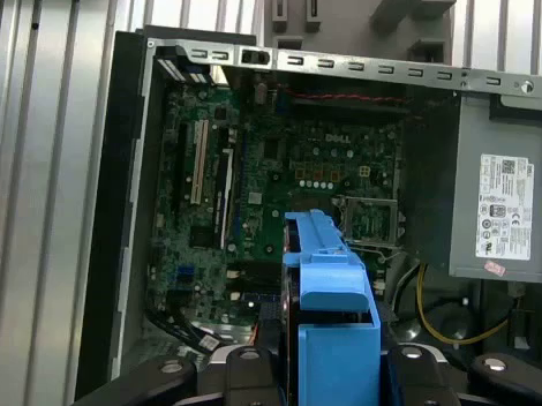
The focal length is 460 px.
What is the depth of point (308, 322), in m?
0.124
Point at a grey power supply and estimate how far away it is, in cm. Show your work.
Pixel: (503, 201)
Endpoints: (475, 277), (486, 96)
Size in pixels = √((486 - 475)² + (277 - 96)²) = 181 px
True size ≈ 13.7 cm
Depth = focal length × true size / size in pixels = 460 × 13.7 / 181 = 34.8 cm
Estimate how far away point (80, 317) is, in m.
0.476
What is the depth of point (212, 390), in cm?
10.7
